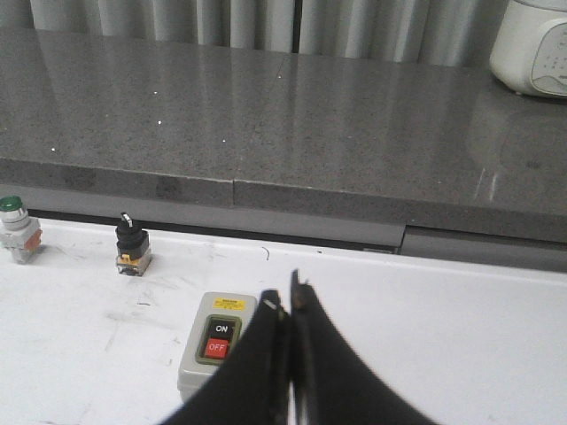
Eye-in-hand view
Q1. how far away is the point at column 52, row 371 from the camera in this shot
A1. 409mm

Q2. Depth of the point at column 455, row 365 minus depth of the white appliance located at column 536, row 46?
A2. -349mm

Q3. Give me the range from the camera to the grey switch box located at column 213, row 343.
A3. 384mm

